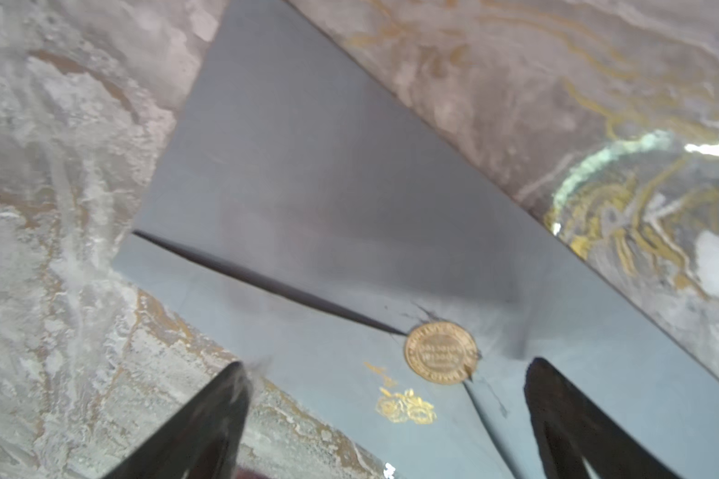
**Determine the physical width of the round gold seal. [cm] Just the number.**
2.6

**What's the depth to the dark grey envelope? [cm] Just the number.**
9.8

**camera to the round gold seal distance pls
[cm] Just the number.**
11.1

